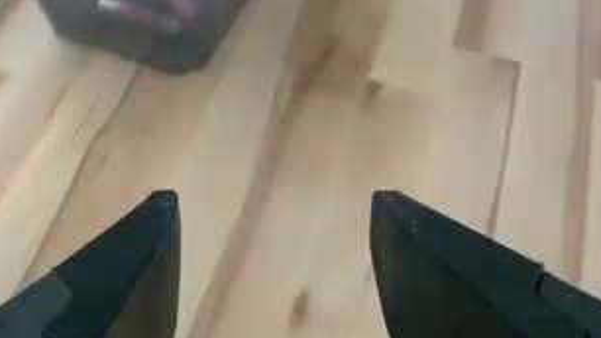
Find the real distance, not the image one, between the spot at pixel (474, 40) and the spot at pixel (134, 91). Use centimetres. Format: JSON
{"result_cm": 22.4}

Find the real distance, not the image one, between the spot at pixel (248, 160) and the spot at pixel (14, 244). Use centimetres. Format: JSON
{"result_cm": 13.9}

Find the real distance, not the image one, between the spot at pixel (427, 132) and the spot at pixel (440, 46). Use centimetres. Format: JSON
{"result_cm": 7.1}

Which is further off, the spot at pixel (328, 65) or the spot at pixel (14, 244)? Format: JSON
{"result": "spot at pixel (328, 65)"}

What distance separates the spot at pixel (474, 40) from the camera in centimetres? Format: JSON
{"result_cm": 42.7}

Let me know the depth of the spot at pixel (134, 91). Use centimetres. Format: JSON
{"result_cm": 39.7}

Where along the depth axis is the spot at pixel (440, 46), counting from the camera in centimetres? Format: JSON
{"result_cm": 42.4}

